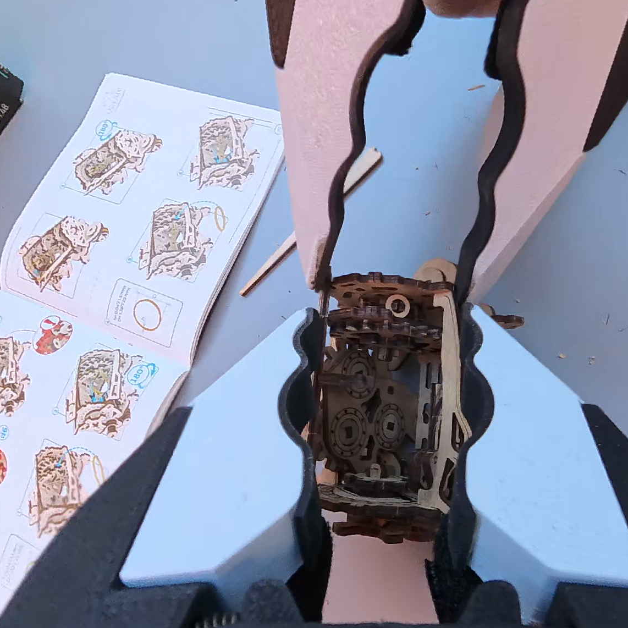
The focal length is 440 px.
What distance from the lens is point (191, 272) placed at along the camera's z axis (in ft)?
0.835

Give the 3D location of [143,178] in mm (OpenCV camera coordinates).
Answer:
(-93, -77, 289)

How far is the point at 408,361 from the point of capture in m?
0.162

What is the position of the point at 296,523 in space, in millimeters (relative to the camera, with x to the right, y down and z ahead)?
(-2, 34, 70)

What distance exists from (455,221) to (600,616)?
19.1 cm

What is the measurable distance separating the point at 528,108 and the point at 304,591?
20.5 centimetres

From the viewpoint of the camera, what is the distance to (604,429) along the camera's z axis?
75mm

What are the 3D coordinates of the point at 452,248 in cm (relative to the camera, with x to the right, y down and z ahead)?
(7.1, -3.2, 21.3)

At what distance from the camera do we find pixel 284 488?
75 millimetres

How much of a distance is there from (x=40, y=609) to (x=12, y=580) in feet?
0.790

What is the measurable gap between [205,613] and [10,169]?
347mm

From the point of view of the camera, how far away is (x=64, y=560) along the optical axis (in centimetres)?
7.0

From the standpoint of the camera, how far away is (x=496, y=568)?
62mm

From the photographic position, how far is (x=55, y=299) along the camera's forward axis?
0.287 meters

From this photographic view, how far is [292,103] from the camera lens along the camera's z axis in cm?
12.4

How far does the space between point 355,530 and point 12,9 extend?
427 mm

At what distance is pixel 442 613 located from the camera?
0.170m
